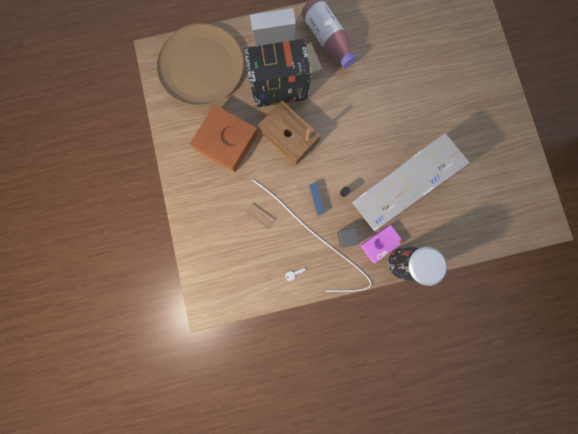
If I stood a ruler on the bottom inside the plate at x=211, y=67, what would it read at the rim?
Roughly 1.2 centimetres.

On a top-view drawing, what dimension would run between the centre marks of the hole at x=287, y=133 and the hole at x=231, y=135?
Roughly 11.9 centimetres.

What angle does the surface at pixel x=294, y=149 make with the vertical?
Roughly 90°.

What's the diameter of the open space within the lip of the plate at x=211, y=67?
Roughly 18.9 centimetres.

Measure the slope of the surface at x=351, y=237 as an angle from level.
Roughly 0°.

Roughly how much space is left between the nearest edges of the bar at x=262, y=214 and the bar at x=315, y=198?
Roughly 9.0 centimetres.

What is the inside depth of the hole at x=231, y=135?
Roughly 0.6 centimetres.

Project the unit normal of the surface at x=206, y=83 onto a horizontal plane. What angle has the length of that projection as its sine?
Roughly 0°.

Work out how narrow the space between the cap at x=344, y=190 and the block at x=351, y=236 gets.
Roughly 7.1 centimetres.

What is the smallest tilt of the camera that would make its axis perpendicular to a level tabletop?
Roughly 6°.

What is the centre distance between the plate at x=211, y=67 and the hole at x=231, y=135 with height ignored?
Roughly 18.9 centimetres.

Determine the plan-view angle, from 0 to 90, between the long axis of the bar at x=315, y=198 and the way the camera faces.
Roughly 11°.

